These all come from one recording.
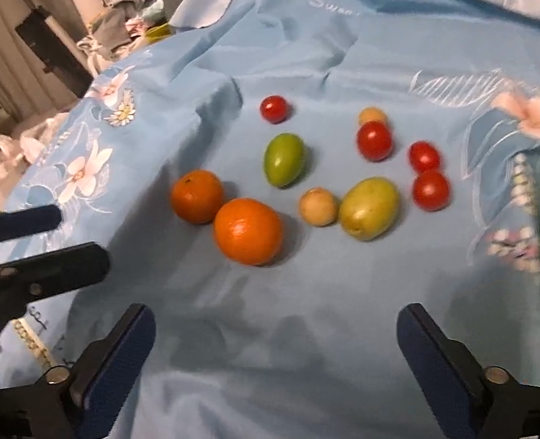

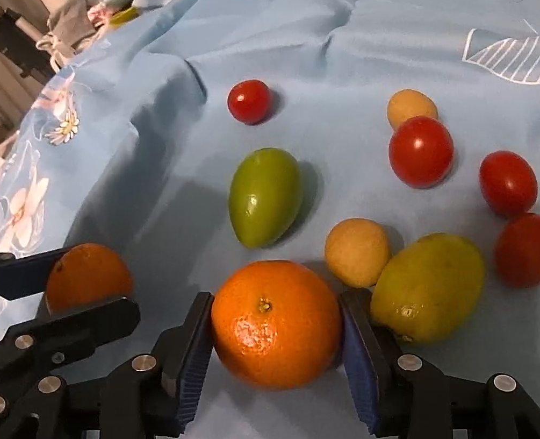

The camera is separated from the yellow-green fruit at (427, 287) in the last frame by 9 cm.
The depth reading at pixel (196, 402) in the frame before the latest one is 16 cm.
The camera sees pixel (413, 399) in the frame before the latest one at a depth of 14 cm.
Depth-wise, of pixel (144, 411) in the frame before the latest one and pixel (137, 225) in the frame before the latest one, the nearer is pixel (144, 411) in the frame before the latest one.
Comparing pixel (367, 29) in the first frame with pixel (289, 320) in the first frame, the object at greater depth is pixel (367, 29) in the first frame.
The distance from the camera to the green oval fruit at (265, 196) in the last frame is 14 cm.
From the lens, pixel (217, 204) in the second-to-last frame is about 25 cm away.
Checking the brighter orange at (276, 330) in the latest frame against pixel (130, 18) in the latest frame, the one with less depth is the brighter orange at (276, 330) in the latest frame.
